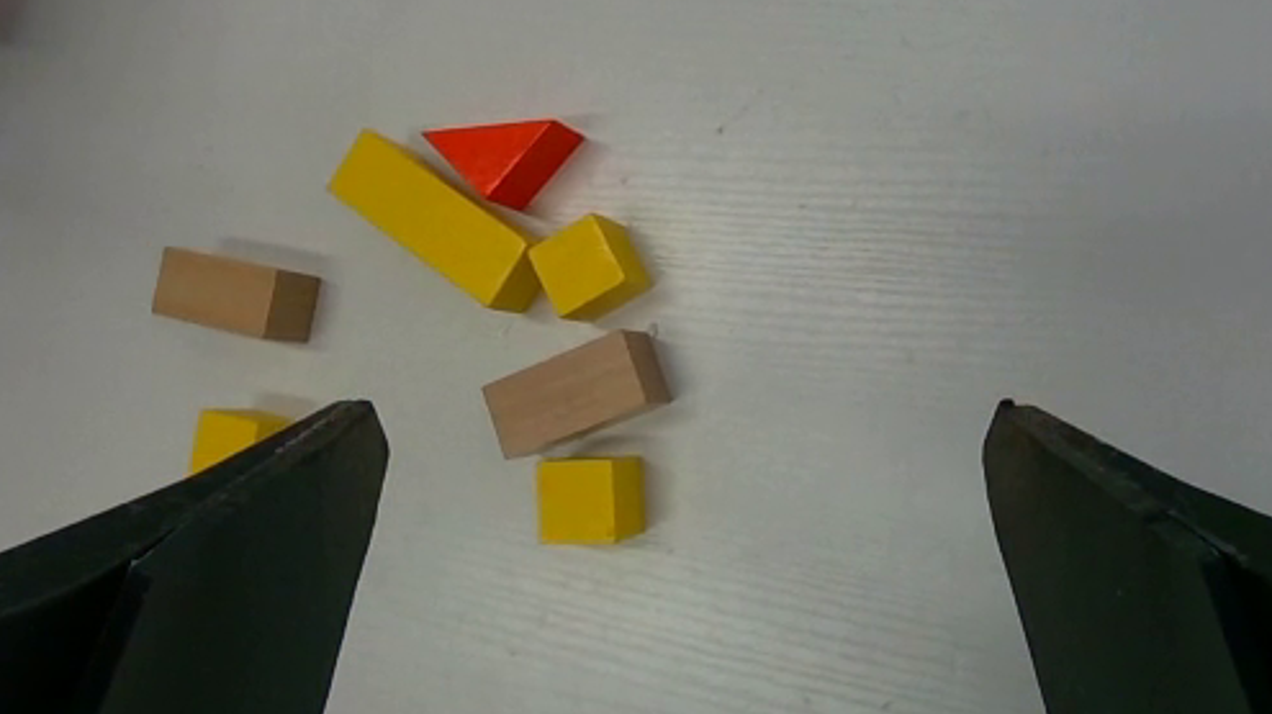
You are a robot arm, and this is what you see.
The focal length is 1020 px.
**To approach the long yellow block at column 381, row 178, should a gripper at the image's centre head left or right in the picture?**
Left.

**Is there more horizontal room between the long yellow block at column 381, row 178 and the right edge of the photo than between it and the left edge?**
Yes.

